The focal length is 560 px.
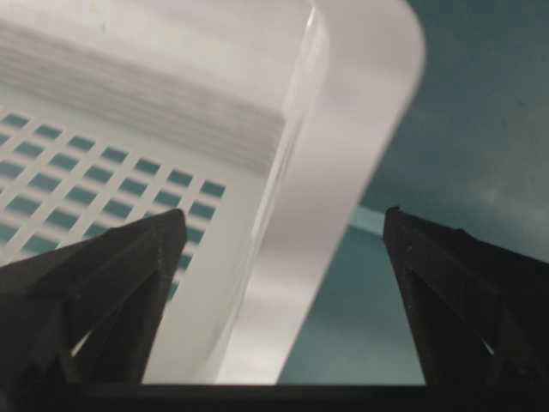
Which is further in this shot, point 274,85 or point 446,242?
point 274,85

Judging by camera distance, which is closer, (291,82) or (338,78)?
(338,78)

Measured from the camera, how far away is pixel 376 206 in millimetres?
273

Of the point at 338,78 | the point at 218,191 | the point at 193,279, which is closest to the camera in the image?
the point at 338,78

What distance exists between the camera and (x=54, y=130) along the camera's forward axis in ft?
0.856

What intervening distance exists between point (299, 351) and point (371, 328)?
0.049 m

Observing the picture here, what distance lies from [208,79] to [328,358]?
0.607ft

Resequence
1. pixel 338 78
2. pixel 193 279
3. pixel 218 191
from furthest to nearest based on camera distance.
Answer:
pixel 218 191 > pixel 193 279 > pixel 338 78

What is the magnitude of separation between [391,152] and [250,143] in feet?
0.216

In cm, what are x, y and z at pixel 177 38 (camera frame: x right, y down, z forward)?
(-4.0, -7.6, 24.0)

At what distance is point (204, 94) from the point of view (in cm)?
25.4

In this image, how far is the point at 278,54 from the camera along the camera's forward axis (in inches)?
9.33

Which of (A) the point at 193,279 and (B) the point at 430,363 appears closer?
(B) the point at 430,363

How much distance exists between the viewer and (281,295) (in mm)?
156

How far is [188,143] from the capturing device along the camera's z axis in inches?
10.64

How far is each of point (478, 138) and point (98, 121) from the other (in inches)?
6.96

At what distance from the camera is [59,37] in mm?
251

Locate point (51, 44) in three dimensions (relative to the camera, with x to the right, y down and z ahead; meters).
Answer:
(-0.101, -0.078, 0.254)

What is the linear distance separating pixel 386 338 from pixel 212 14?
0.201 m

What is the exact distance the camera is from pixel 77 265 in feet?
0.335

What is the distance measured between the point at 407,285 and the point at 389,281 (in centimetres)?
15.9

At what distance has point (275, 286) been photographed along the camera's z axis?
15.5 centimetres

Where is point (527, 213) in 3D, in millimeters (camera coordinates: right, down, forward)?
(119, 0, 260)
